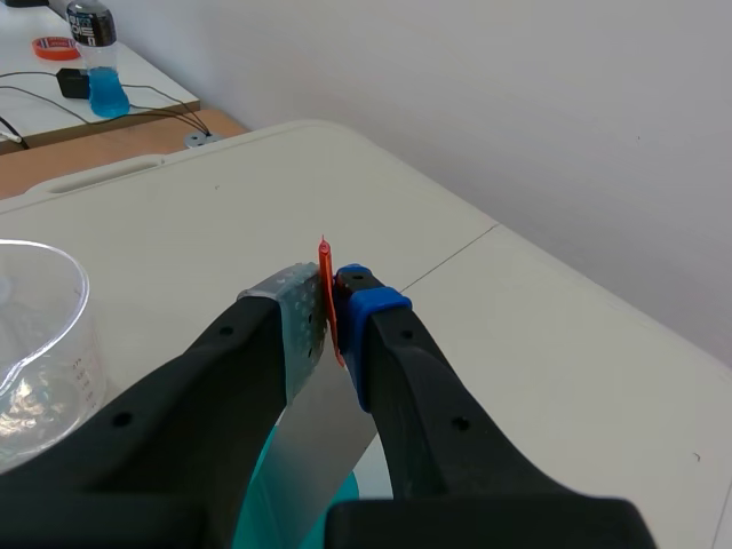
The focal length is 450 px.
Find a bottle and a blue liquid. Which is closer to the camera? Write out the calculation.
Bottle: pixel (89, 17), depth ≈ 74.2 cm
Blue liquid: pixel (108, 97), depth ≈ 85.3 cm
Depths: 74.2 < 85.3
Closer to the camera: bottle
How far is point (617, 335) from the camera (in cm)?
38.0
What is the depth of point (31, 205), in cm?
35.9
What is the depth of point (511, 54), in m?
0.509
